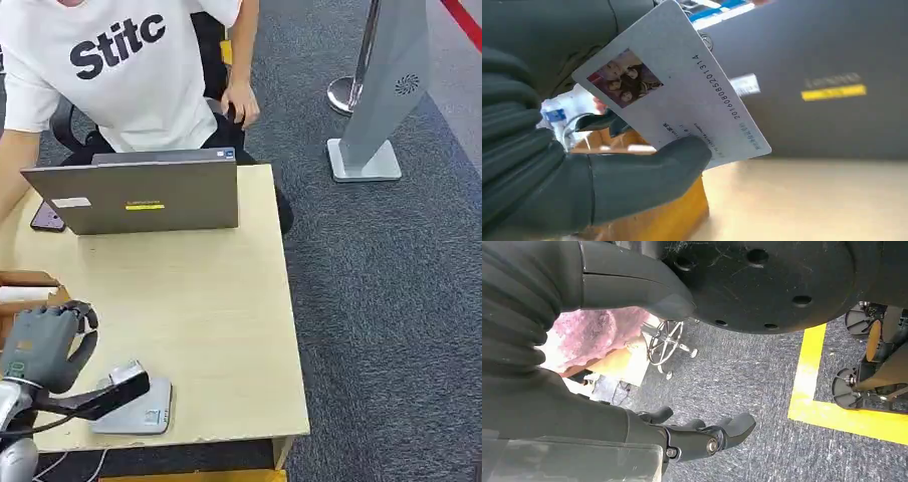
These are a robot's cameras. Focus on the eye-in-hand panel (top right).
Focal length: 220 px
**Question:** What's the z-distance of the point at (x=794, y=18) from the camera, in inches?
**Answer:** It's roughly 10.8 inches from the lens.

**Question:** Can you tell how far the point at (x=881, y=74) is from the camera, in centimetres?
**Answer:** It's about 26.2 centimetres away.

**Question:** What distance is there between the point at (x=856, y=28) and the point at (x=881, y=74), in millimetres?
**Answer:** About 66 millimetres apart.

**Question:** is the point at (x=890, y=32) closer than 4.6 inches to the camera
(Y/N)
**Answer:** N

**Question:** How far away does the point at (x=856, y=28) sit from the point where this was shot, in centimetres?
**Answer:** About 25.2 centimetres.

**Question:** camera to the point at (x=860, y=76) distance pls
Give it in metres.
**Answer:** It's 0.272 metres away.

